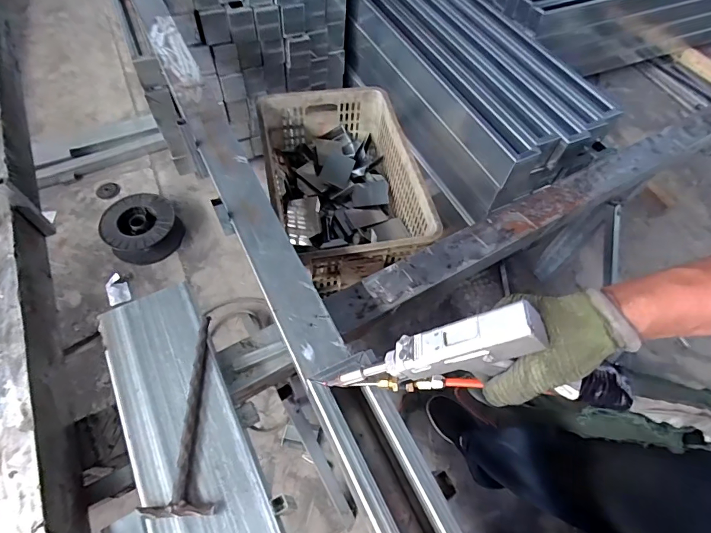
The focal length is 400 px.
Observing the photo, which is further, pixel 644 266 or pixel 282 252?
pixel 644 266

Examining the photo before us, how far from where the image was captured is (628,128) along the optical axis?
203.2 centimetres

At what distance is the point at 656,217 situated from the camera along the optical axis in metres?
1.771

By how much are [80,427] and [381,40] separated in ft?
4.358

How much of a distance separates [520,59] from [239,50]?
0.879 metres

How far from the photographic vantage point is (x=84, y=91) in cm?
182.2

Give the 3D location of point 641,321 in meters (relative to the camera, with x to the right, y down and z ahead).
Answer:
(0.240, 0.046, 0.333)

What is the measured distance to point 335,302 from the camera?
29.26 inches

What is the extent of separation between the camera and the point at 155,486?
20.95 inches

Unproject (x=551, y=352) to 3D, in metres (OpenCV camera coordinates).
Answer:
(0.168, 0.074, 0.340)

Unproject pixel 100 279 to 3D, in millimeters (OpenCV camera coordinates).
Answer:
(-902, 45, 1407)

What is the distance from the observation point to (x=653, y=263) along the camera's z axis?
66.82 inches

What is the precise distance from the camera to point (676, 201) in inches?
69.48

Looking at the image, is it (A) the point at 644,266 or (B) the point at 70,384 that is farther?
(A) the point at 644,266

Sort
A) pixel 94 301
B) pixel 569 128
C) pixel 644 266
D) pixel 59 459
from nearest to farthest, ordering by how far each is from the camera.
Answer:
1. pixel 59 459
2. pixel 569 128
3. pixel 94 301
4. pixel 644 266

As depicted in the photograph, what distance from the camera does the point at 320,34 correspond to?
4.497 feet

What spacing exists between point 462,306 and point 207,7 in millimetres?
1272

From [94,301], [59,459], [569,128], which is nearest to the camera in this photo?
[59,459]

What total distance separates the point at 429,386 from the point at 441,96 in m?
0.949

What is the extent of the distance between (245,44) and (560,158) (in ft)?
3.401

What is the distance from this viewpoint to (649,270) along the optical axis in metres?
1.682

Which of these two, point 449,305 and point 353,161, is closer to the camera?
point 353,161

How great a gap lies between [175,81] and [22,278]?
0.524 m
